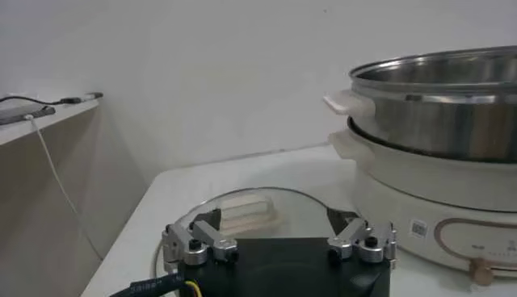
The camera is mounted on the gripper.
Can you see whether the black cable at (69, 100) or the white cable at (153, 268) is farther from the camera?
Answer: The black cable.
